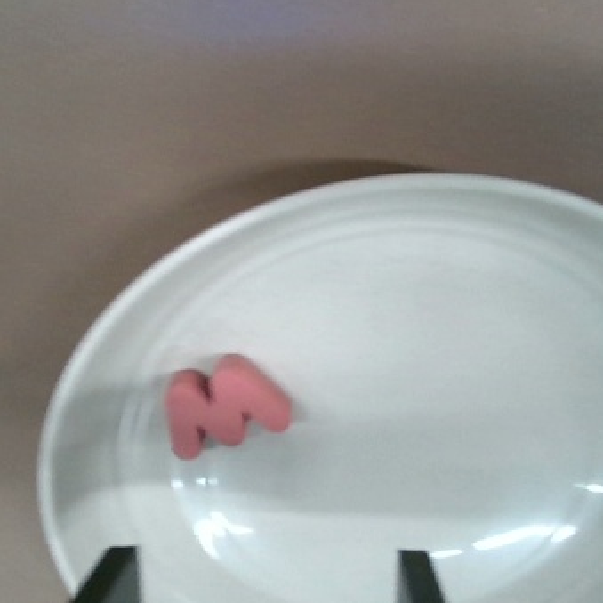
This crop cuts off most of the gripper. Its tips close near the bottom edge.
Give the fingertip-relative position of the beige plate near (545, 367), gripper frame. Use cm. Answer: Right 7.4 centimetres, up 4.7 centimetres, forward 3.0 centimetres
